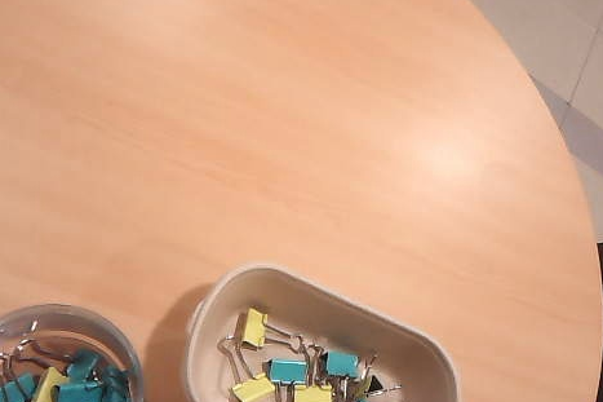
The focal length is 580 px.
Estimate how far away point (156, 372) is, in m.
0.388
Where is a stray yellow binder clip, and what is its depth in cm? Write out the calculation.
Location: (311, 398)
Endpoints: (293, 397), (331, 397)
Size in the image = 331 - 293 = 38 px
Actual size ≈ 2.6 cm
Distance = focal length · actual size / size in the image = 580 · 2.6 / 38 = 39.7 cm
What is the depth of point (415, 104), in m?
0.591
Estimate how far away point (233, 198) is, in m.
0.469
